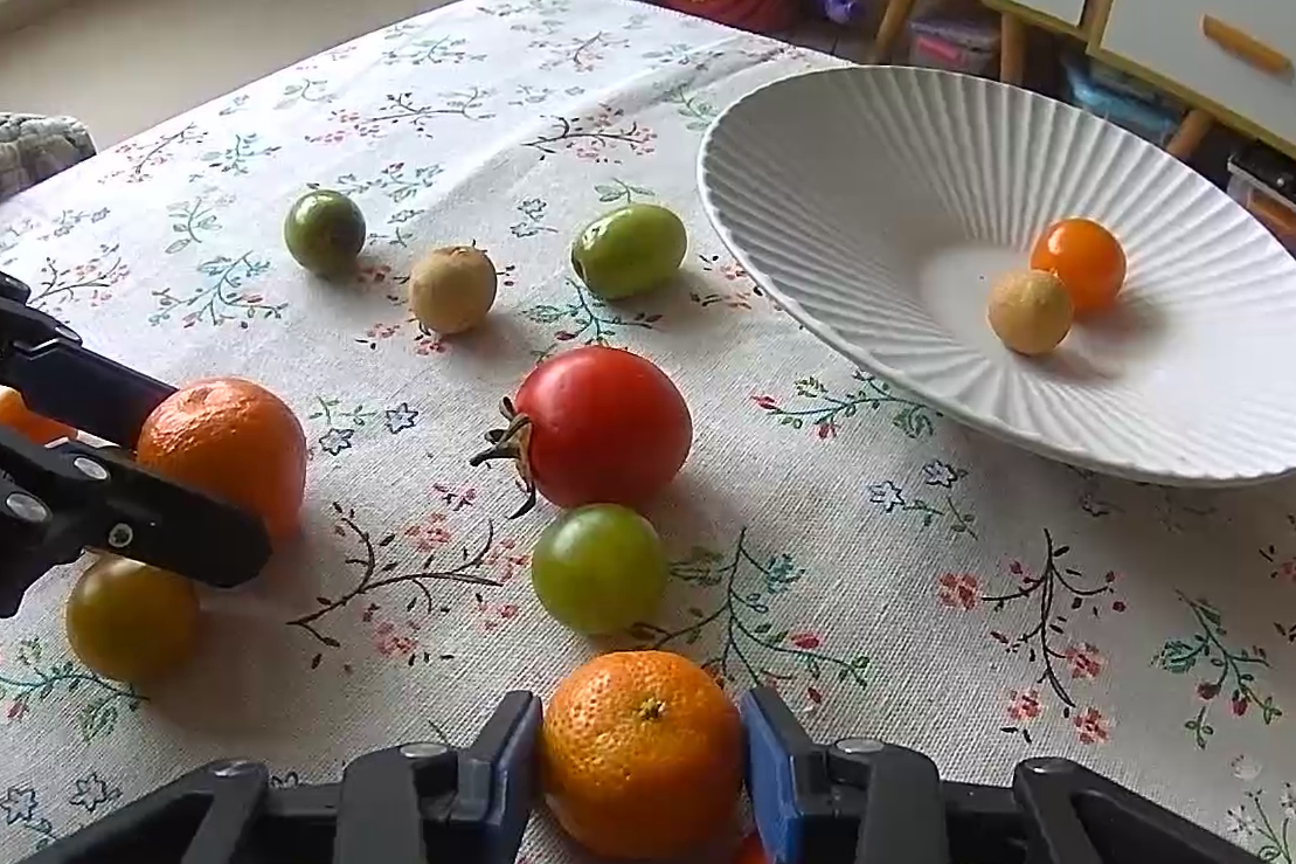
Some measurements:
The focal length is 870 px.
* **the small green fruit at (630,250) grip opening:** 3 centimetres
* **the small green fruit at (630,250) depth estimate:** 24 centimetres
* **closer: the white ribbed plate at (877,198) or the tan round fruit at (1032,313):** The tan round fruit
